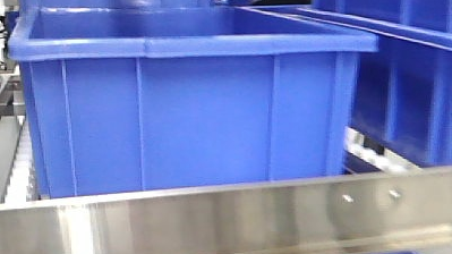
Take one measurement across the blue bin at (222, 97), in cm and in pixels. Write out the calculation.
Physical size ~ 35.0 cm
Edge pixels: (26, 104), (353, 94)
Size in the image = sqrt((353 - 26)**2 + (104 - 94)**2) = 327 px
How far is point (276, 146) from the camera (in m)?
0.612
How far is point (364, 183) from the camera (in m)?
0.656
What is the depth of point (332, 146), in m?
0.625
